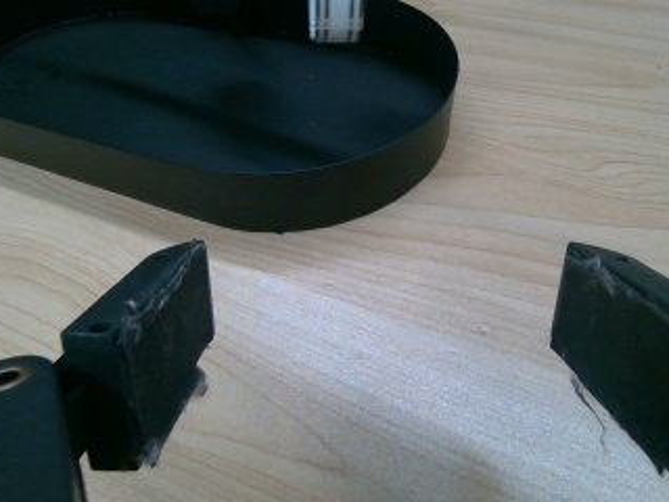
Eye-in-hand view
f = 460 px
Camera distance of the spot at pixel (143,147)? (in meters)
0.220 m
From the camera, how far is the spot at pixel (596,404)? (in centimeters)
12.9 cm
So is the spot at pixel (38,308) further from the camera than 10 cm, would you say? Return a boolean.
true
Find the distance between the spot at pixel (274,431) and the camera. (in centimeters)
13.0 cm
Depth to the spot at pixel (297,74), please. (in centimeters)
25.1 cm
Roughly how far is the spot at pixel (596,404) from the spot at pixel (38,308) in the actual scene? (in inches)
7.3 in
